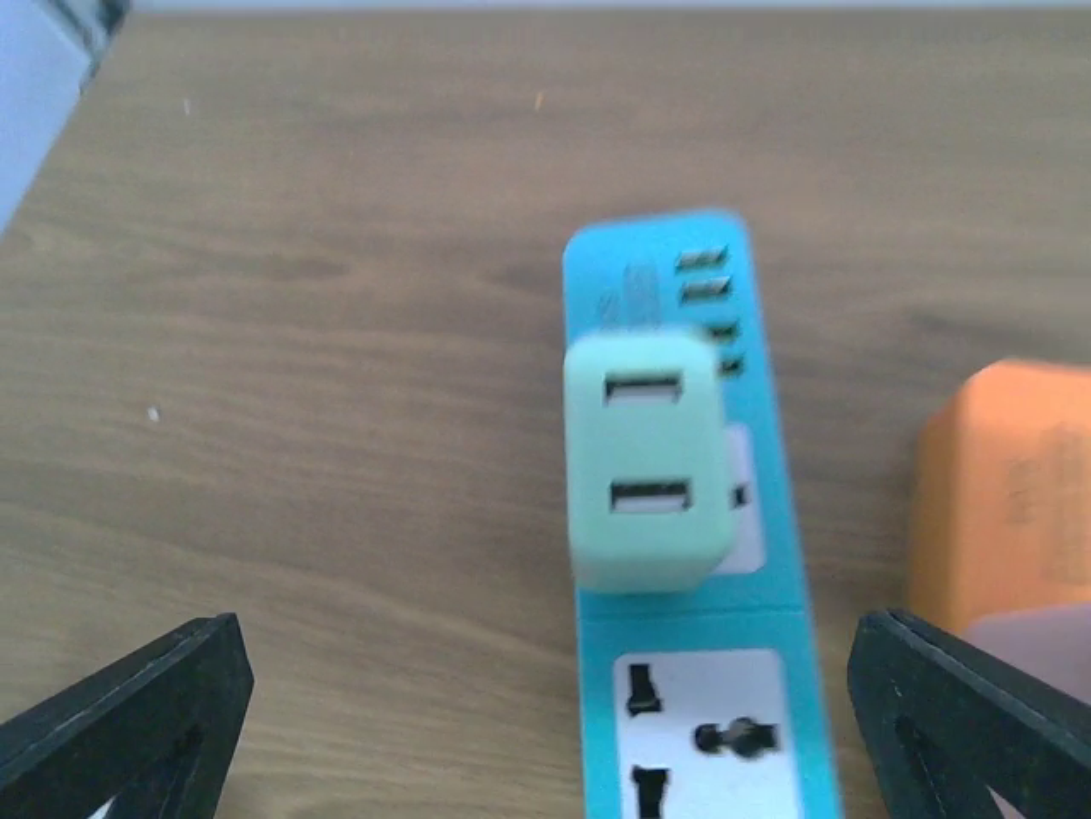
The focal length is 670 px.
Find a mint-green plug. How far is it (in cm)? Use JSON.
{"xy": [645, 461], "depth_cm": 11.8}
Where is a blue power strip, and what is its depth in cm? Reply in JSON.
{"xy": [640, 273], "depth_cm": 17.5}
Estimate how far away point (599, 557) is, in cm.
11.5
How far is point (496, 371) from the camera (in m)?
0.21
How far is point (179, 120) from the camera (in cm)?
27.6
